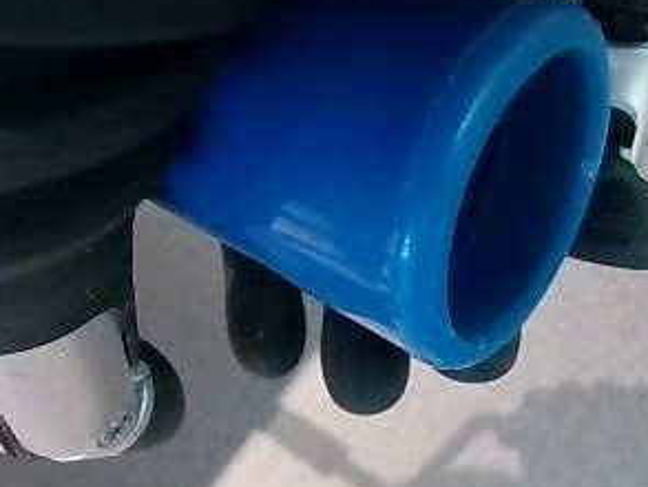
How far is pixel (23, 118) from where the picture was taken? Approximately 6.5 centimeters.
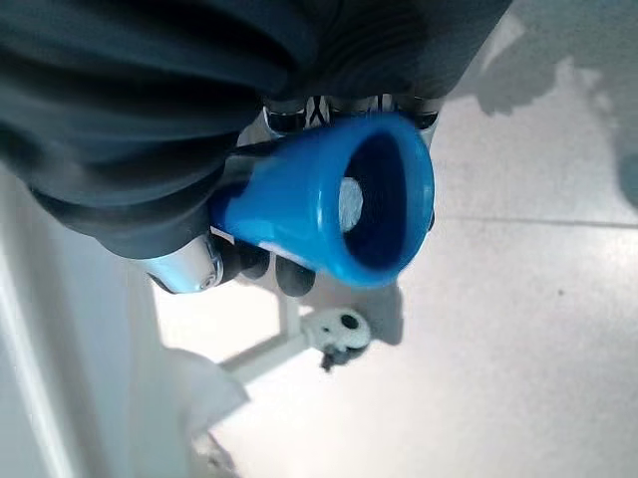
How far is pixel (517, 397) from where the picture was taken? Approximately 53.0 centimeters.
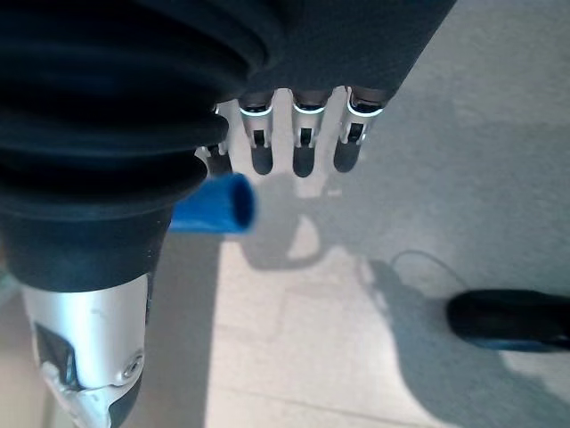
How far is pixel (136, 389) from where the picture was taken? Approximately 11.7 centimeters.
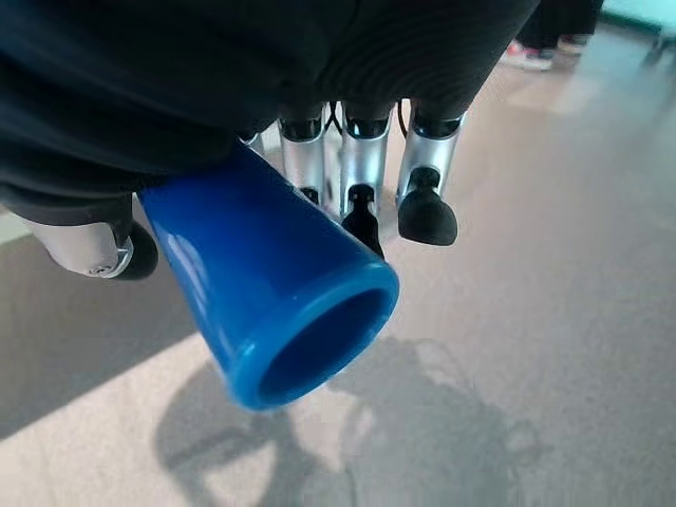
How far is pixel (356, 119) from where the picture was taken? Approximately 12.7 centimeters.
